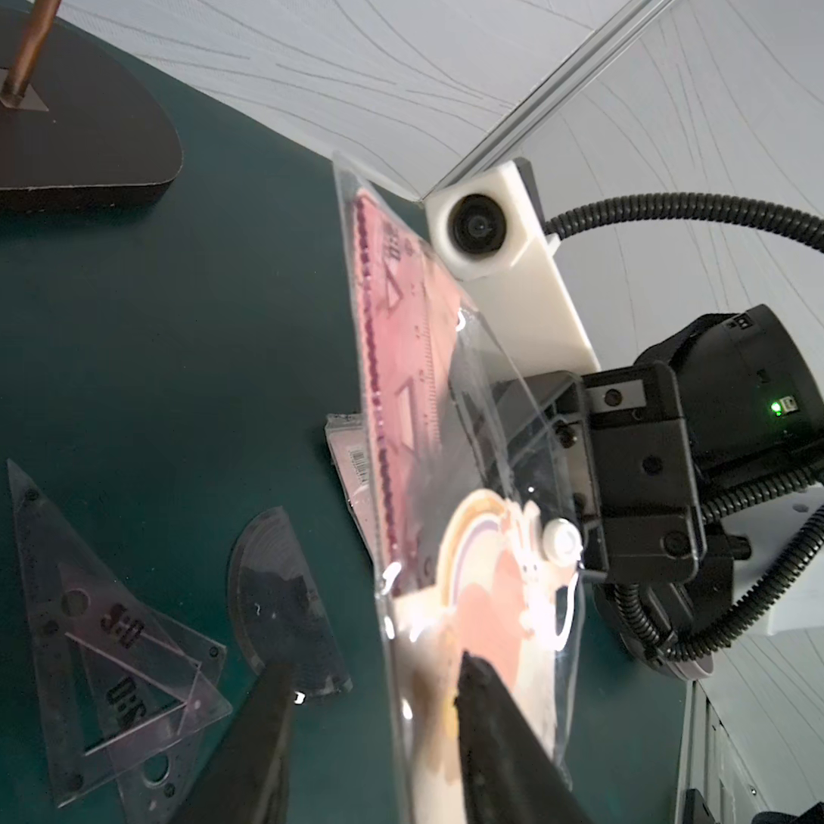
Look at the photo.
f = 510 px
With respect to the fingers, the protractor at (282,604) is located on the left.
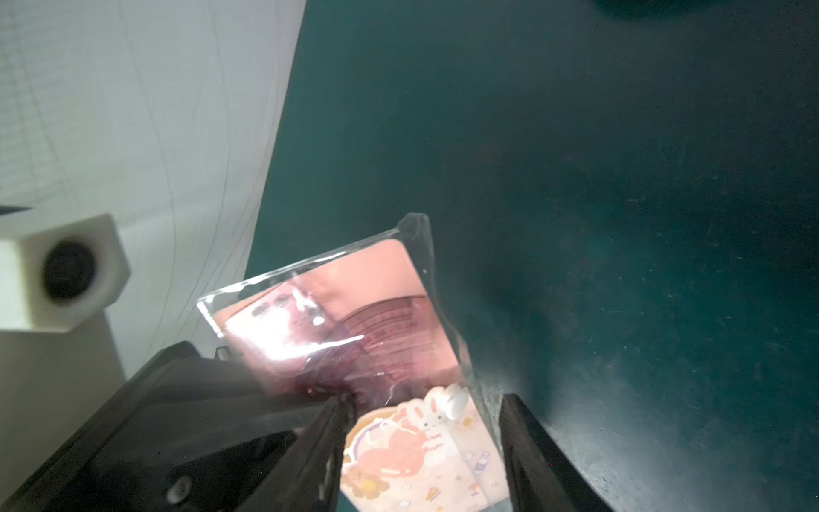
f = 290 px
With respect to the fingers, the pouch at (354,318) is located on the left.
